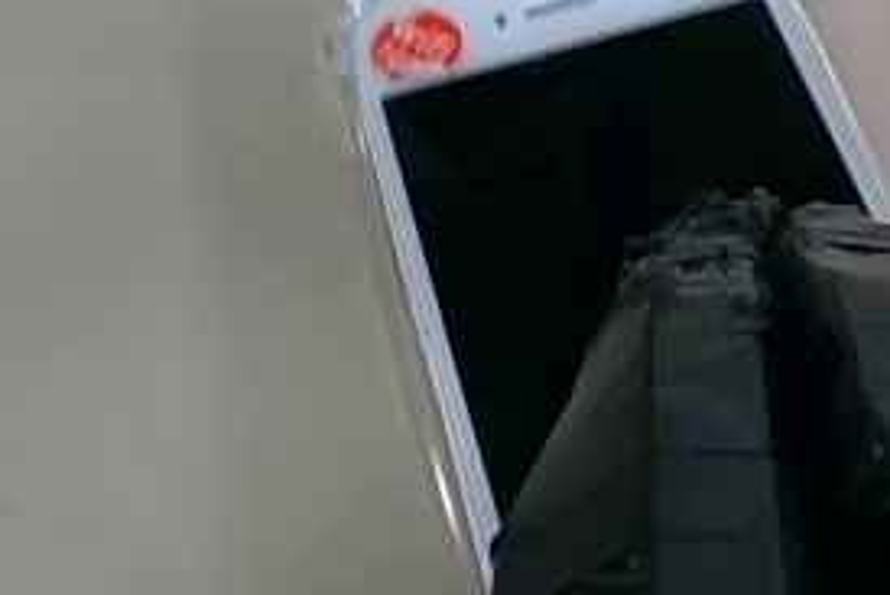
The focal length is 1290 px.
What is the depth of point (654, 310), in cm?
7.6
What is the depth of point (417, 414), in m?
0.147
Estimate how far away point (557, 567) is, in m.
0.062
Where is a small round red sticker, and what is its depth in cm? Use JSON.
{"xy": [423, 40], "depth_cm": 16.8}
